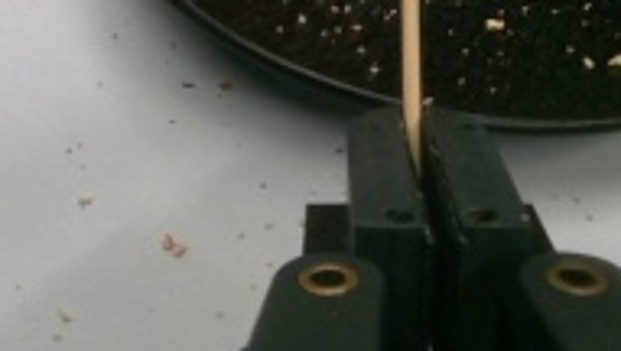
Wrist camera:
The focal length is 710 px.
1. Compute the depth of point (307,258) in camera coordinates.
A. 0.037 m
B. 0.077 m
B
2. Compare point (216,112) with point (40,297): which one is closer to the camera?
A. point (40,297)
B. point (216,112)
A
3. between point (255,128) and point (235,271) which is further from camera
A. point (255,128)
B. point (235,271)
A
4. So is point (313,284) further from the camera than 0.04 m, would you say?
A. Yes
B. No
A
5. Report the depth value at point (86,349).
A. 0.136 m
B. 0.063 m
A
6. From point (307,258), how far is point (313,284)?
0.005 m
